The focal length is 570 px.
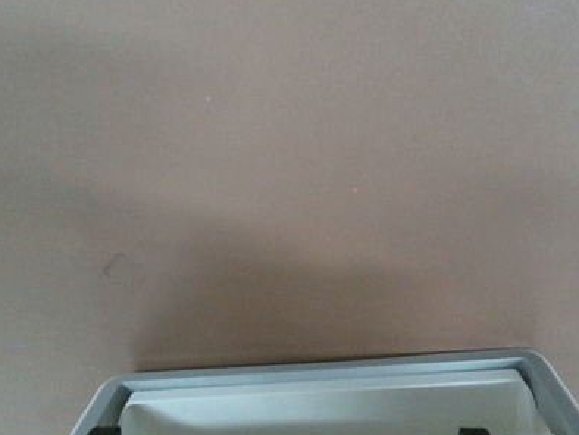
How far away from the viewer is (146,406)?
1.181 feet

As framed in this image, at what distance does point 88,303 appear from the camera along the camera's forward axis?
1.219 feet

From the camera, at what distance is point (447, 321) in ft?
1.165

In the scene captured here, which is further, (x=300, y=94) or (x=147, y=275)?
(x=147, y=275)

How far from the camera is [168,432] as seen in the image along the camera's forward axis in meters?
0.364

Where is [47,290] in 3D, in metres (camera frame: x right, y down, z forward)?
(-0.154, 0.047, 0.371)

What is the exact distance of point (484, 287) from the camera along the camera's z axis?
345 mm

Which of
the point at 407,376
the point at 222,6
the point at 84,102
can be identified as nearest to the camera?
the point at 222,6

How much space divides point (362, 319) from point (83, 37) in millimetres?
229

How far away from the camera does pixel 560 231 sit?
32.9 cm

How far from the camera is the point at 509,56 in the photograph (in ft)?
0.982

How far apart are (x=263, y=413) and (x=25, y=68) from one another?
9.64 inches

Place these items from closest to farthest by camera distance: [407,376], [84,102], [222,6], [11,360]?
1. [222,6]
2. [84,102]
3. [407,376]
4. [11,360]

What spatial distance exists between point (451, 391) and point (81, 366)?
0.245 m

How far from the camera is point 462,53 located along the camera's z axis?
0.989ft

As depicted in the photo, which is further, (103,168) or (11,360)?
(11,360)

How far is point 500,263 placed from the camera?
1.112 ft

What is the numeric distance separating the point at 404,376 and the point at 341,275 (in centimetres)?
7.6

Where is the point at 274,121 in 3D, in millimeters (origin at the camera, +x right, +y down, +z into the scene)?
(-8, -53, 322)

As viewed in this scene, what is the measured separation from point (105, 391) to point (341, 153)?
0.212 meters

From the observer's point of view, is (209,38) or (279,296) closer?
(209,38)

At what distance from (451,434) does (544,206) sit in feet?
0.512

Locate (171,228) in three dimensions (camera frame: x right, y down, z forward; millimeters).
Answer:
(-71, 7, 349)
